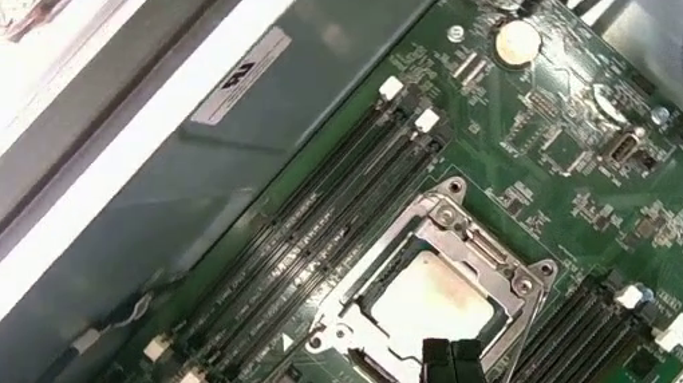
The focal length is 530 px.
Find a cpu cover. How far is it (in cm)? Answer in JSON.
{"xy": [484, 251], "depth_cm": 23.4}
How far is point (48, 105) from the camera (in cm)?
9.0
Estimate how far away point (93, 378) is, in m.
0.231
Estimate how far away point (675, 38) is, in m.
0.259
